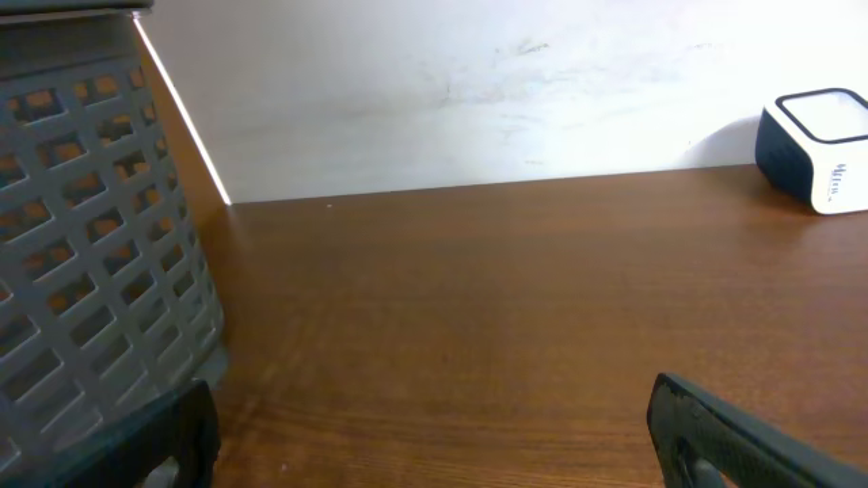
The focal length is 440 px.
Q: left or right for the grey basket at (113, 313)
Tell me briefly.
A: From what I can see, left.
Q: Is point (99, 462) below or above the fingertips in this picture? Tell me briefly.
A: In the picture, point (99, 462) is below the fingertips.
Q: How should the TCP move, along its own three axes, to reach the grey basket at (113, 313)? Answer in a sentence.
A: The gripper should go 196 millimetres left, 82 millimetres down and 149 millimetres forward.
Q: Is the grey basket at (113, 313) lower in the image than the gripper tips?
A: No.
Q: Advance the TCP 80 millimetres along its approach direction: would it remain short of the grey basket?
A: Yes.
